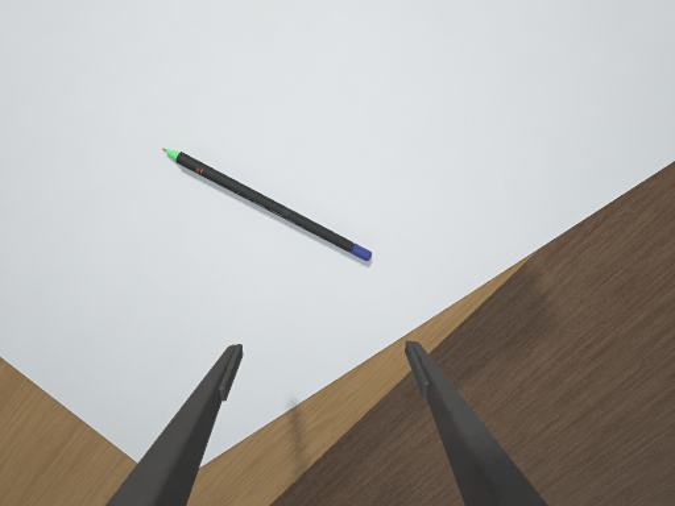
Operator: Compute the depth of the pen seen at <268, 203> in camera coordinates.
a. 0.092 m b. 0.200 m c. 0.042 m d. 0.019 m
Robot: b
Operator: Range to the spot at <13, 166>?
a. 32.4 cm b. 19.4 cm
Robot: b
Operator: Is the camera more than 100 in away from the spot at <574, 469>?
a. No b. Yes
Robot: a
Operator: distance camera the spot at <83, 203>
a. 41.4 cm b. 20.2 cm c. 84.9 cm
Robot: b
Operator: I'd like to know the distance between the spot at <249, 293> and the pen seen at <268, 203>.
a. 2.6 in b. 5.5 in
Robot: a
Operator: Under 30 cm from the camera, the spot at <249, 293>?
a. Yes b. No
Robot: a
